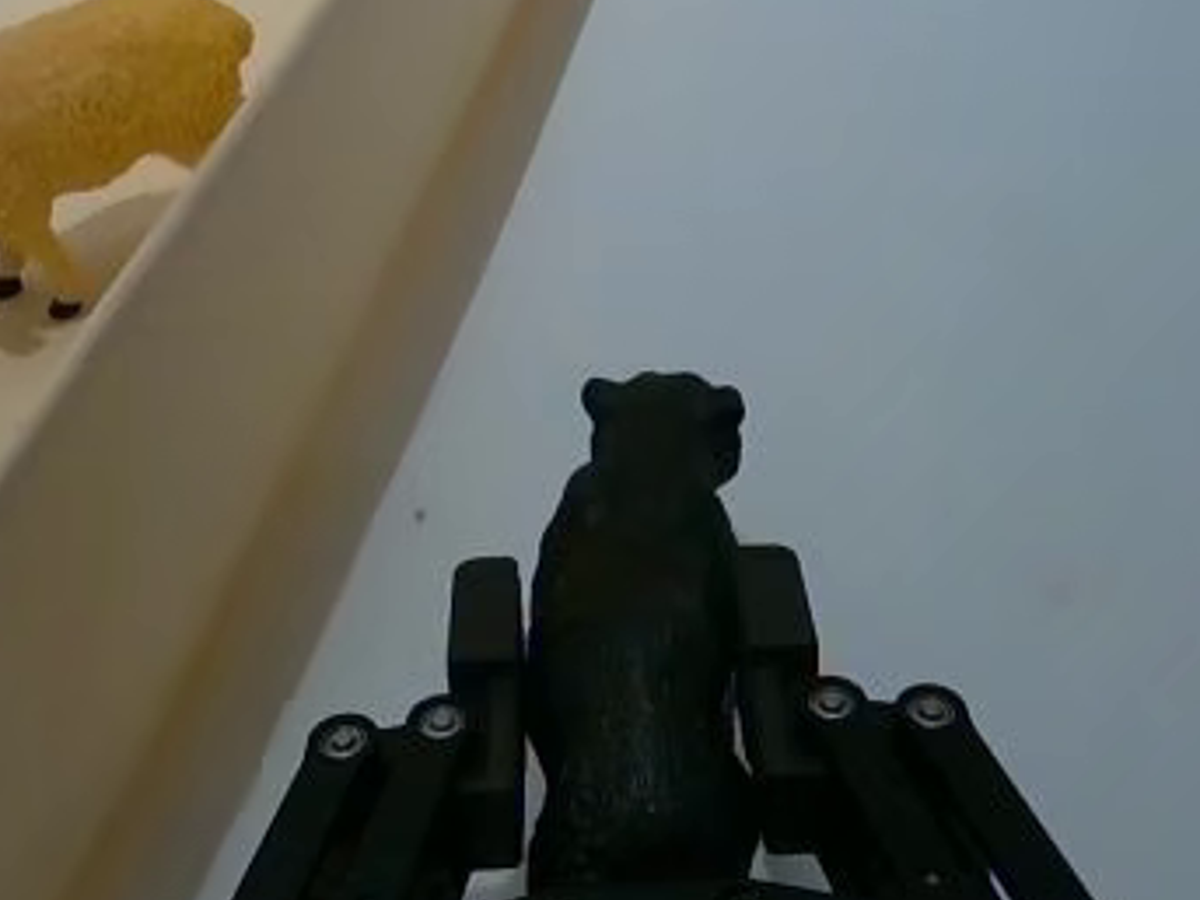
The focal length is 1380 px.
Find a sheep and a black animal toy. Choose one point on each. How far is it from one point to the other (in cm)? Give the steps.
Sheep: pixel (8, 113), depth ≈ 23.7 cm
Black animal toy: pixel (634, 523), depth ≈ 16.6 cm
Offset in the image plane ≈ 12.2 cm
Depth offset = 23.7 − 16.6 = 7.1 cm
Distance = √(offset in the image plane² + depth offset²) = √(12.2² + 7.1²) = 14.1 cm
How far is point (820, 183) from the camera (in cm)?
29.3
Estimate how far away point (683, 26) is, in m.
0.334
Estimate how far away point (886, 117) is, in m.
0.309
